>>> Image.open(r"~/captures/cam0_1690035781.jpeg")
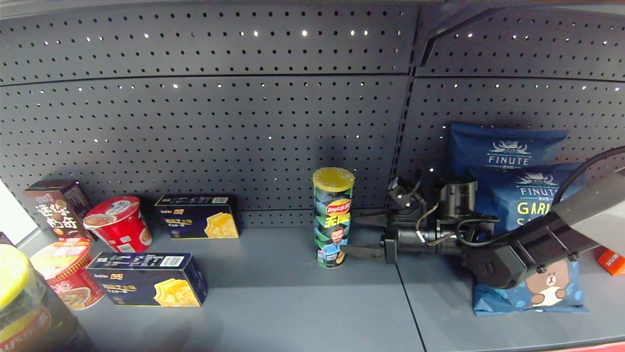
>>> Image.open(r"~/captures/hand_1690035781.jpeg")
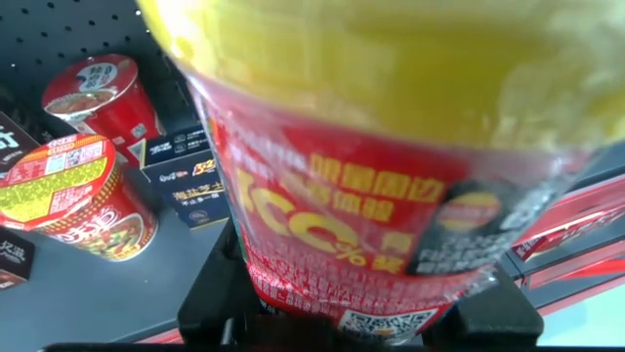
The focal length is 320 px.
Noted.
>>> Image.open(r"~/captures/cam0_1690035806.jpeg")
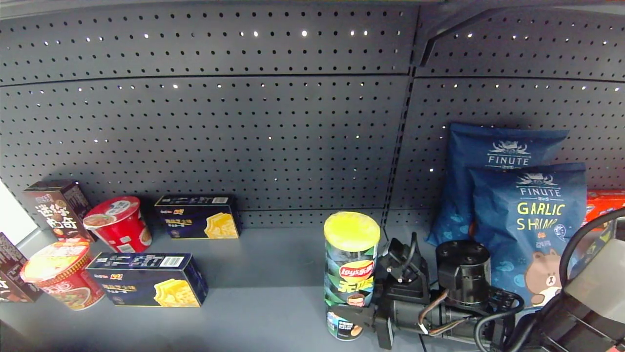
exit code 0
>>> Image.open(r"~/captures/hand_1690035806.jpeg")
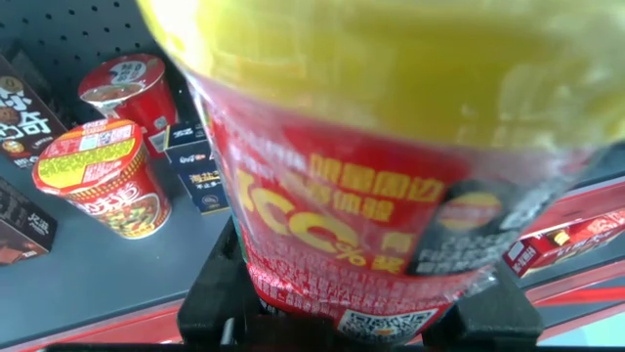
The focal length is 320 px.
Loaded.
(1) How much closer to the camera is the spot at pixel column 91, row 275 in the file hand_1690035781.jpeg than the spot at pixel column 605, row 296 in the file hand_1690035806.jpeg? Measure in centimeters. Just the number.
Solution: 66.5
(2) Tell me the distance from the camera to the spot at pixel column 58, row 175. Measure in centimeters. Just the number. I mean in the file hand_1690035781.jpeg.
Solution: 25.5
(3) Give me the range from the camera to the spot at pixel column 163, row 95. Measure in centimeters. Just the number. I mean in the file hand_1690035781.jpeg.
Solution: 41.7
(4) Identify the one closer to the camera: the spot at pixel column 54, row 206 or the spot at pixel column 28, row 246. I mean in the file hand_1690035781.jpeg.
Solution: spot at pixel column 54, row 206
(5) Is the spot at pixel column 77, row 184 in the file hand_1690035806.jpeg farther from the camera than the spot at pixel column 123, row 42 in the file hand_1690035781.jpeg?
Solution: nope
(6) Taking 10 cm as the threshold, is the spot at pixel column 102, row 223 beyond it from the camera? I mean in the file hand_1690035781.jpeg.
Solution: yep
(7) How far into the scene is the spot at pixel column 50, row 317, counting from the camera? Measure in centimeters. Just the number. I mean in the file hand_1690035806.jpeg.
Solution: 29.8
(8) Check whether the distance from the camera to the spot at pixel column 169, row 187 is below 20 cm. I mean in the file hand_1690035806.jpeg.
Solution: nope
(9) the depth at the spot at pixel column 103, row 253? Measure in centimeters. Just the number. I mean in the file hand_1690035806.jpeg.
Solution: 33.7
